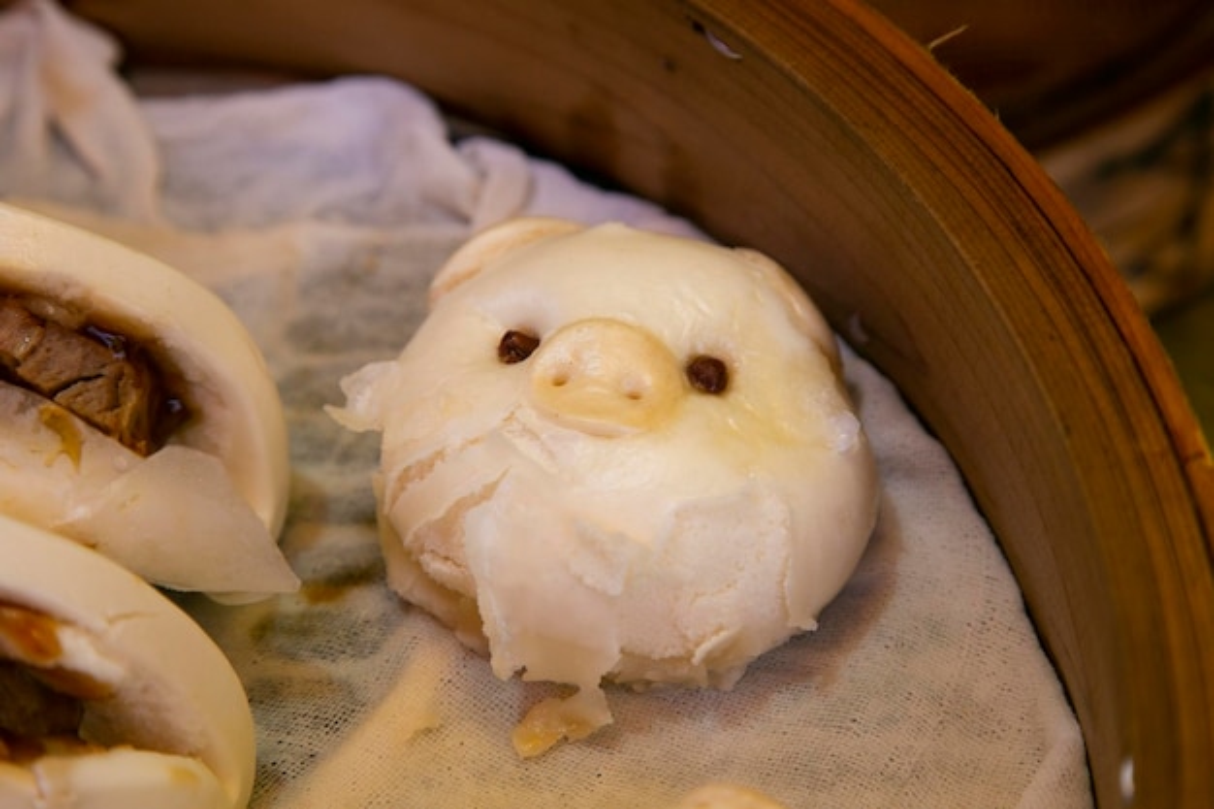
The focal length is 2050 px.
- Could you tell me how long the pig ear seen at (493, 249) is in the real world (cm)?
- 2.1 centimetres.
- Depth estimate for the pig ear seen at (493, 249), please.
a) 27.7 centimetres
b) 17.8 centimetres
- a
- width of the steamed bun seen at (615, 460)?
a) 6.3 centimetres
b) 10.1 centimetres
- a
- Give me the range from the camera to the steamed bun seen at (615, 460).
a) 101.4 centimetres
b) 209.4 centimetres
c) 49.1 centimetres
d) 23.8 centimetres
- d
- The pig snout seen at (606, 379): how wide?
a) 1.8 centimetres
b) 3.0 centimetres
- a
